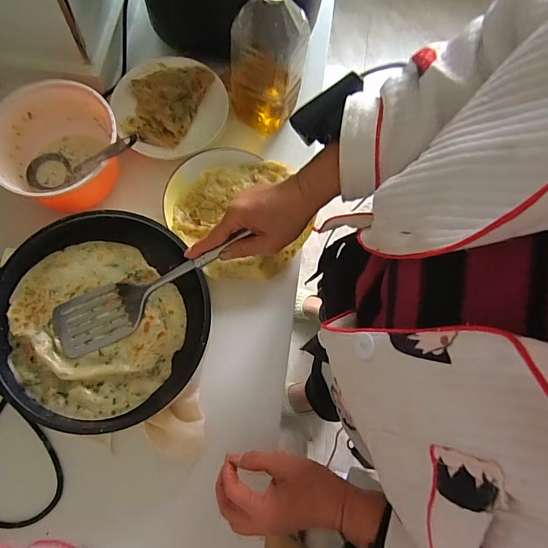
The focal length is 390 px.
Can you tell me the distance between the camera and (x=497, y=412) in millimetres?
190

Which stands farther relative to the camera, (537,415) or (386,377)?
(386,377)

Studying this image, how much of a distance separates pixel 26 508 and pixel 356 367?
454mm

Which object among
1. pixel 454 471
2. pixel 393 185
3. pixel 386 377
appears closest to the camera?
pixel 454 471

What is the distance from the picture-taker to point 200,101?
2.010ft

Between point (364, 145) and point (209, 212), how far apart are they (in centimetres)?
25.9

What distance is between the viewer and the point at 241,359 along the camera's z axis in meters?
0.55

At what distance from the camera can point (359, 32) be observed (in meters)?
1.64

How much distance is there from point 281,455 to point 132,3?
722 mm

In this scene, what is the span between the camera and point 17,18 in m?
0.53

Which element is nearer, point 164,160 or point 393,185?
point 393,185

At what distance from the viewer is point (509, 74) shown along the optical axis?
0.796 ft

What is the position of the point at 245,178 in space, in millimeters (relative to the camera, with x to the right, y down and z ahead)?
(-46, -134, 570)

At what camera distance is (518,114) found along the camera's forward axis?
0.23 meters

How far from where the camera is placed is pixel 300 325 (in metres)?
1.23

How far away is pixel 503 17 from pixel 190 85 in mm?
439

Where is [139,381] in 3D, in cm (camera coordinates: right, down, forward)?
(-16.5, 13.3, 44.6)

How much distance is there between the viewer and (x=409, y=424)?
8.95 inches

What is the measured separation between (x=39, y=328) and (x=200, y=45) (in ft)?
1.55

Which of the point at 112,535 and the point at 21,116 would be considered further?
the point at 21,116

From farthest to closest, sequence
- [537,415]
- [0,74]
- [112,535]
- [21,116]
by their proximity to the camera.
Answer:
1. [0,74]
2. [21,116]
3. [112,535]
4. [537,415]

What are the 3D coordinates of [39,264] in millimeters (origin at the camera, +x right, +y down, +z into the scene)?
(-310, -12, 477)

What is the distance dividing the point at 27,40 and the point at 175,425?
1.933 ft
